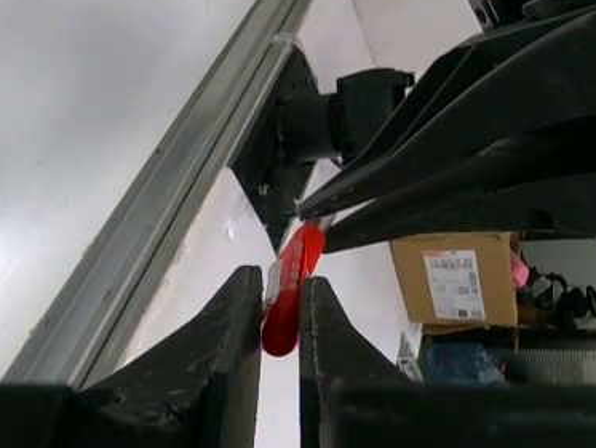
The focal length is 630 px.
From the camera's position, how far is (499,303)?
90.9cm

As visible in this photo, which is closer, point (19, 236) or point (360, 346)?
point (360, 346)

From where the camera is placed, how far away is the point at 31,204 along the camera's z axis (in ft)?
1.161

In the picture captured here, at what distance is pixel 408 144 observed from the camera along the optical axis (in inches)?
7.12

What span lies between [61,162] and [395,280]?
0.653 m

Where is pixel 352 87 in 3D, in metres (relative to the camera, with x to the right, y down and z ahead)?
(0.048, -0.120, 0.549)

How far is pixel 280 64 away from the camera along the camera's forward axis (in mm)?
622

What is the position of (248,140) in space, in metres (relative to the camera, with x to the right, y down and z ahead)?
(-0.044, -0.075, 0.560)

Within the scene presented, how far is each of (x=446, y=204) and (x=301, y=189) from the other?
469 millimetres

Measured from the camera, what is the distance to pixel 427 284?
941 millimetres

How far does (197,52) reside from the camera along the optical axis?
51.0 cm

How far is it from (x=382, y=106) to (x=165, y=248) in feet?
0.720

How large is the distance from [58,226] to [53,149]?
0.149 feet

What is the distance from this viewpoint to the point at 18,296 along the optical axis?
0.344 m

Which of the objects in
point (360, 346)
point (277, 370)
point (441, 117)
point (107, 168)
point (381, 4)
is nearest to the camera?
point (360, 346)

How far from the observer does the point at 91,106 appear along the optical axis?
39.9 centimetres

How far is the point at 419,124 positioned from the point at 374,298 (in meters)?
0.683

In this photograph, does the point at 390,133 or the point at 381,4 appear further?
the point at 381,4

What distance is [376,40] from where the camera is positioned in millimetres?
852

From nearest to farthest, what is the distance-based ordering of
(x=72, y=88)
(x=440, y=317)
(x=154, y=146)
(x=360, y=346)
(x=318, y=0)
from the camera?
(x=360, y=346) < (x=72, y=88) < (x=154, y=146) < (x=318, y=0) < (x=440, y=317)

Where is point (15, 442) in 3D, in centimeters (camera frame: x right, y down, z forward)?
(-1.5, 1.1, 3.3)

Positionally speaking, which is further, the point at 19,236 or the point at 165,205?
the point at 165,205

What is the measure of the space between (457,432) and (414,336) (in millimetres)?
1036
